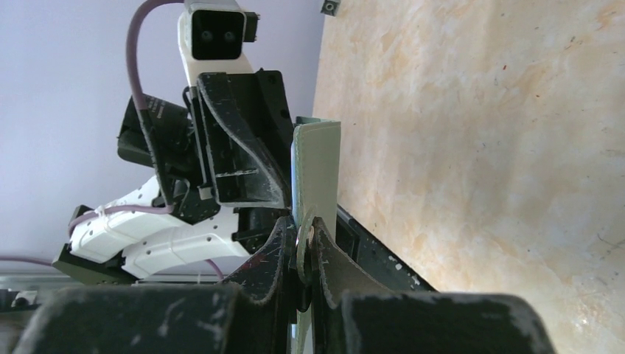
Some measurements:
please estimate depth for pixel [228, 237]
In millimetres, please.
460
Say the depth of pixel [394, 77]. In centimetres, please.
38.1
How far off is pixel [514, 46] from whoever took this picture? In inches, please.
8.7
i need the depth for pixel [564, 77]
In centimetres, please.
18.6
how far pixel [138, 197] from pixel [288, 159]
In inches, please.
10.8
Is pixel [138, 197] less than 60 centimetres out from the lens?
Yes
